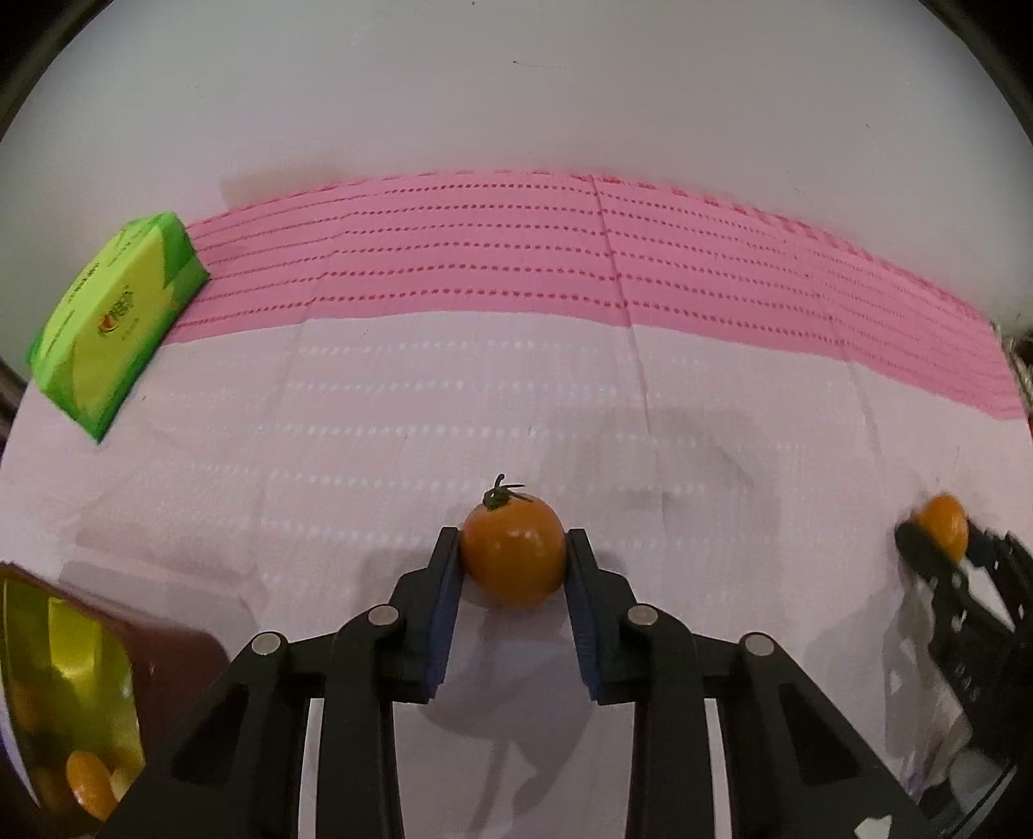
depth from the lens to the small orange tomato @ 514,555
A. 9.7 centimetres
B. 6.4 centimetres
A.
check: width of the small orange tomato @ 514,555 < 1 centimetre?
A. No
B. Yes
A.
